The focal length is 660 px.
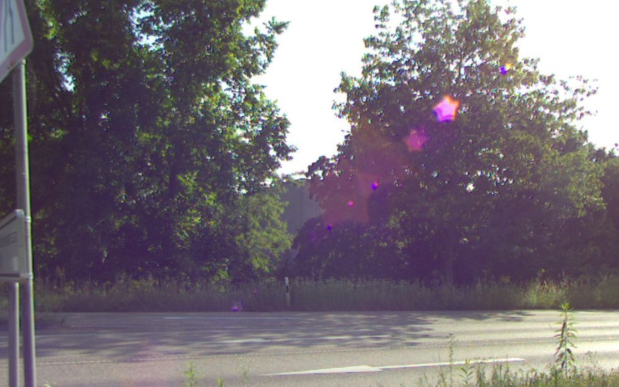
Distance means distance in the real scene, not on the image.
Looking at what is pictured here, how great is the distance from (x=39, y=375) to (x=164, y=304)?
12800mm

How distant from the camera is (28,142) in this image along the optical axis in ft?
84.4

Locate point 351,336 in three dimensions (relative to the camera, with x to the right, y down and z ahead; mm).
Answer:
(809, 2636, 12520)

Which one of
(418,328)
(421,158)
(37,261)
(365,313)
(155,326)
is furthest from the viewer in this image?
(37,261)

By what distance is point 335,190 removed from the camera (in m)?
29.4

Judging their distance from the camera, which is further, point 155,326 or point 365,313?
point 365,313

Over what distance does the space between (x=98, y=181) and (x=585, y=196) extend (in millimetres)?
23314

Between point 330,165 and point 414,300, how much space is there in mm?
13220

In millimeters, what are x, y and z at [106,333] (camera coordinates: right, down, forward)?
(-3797, 2510, 11990)

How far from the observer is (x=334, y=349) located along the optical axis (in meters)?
10.7

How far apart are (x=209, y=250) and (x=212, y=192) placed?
245cm

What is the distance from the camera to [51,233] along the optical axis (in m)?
30.1

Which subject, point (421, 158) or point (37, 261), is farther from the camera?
point (37, 261)

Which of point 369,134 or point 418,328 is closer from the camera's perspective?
point 418,328

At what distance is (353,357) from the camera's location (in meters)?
10.1

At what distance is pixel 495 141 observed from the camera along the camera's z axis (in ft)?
99.8

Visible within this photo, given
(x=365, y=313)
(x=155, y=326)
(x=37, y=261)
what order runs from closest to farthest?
(x=155, y=326) < (x=365, y=313) < (x=37, y=261)

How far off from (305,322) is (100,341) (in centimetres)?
558

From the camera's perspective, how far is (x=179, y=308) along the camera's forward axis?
18557mm

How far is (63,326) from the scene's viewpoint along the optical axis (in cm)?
1269

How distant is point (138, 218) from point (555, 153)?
748 inches

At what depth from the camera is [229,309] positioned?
18.2 meters

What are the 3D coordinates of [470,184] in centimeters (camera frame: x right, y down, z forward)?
(698, -36, 2938)
